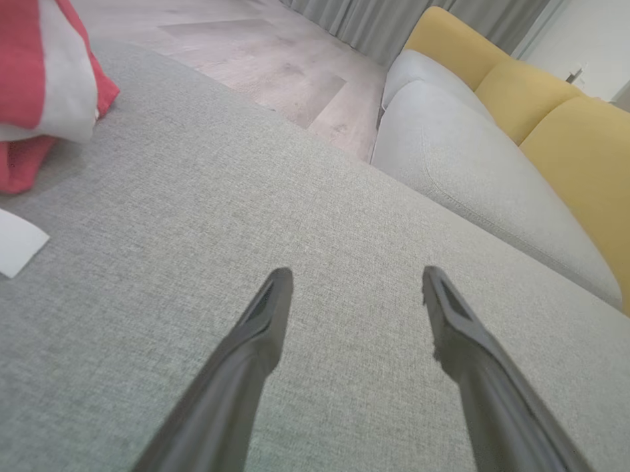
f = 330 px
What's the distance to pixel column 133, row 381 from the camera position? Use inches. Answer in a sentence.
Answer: Along the camera's viewing axis, pixel column 133, row 381 is 5.1 inches out.
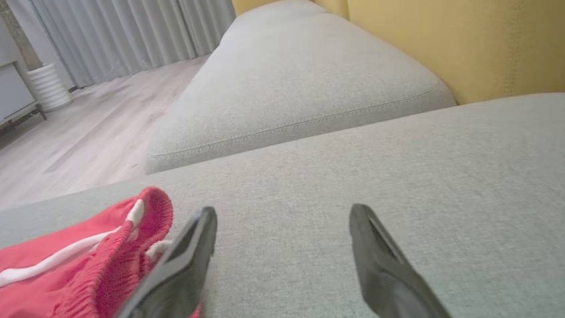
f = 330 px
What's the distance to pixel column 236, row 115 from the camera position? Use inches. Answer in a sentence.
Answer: Along the camera's viewing axis, pixel column 236, row 115 is 22.7 inches out.
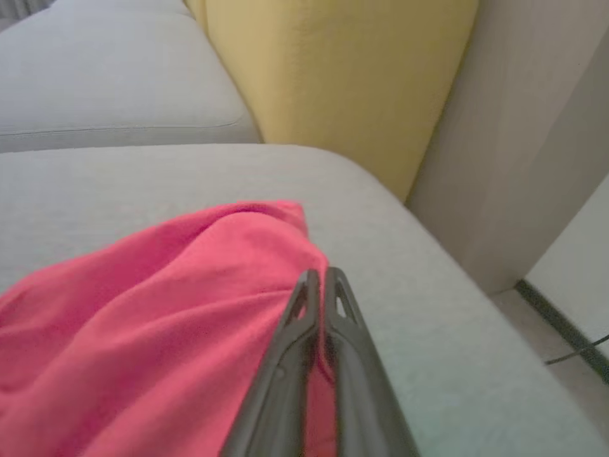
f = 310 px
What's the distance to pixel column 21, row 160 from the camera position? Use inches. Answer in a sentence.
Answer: Along the camera's viewing axis, pixel column 21, row 160 is 11.7 inches out.
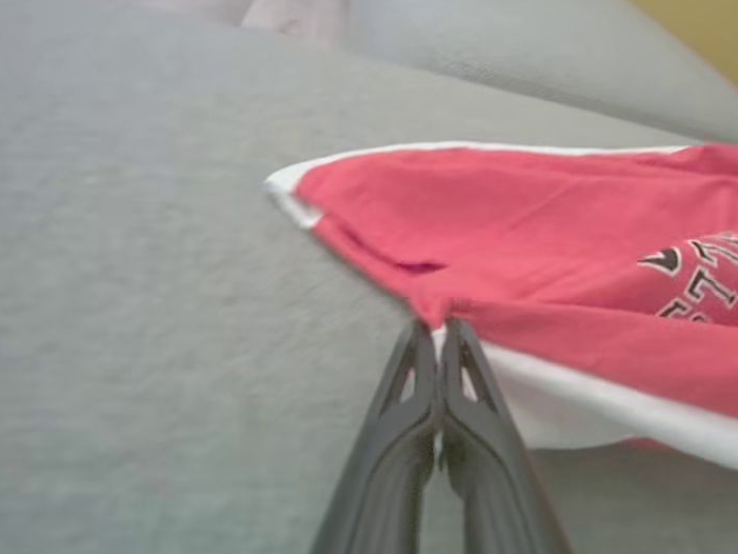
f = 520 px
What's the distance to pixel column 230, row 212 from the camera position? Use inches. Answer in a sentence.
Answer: Along the camera's viewing axis, pixel column 230, row 212 is 7.4 inches out.
